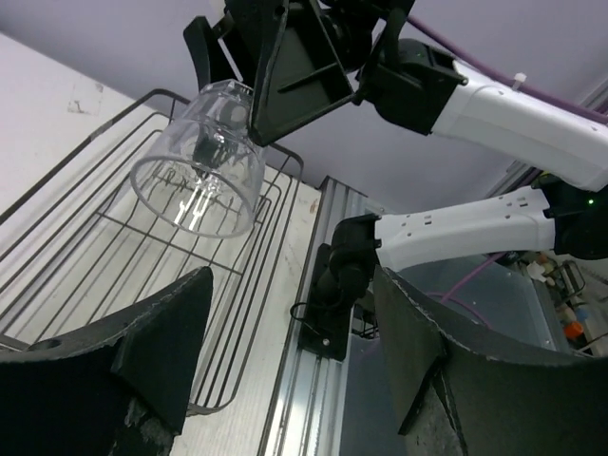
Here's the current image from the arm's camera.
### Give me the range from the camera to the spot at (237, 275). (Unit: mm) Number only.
534

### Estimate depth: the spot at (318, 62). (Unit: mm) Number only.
235

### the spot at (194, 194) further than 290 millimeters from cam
Nope

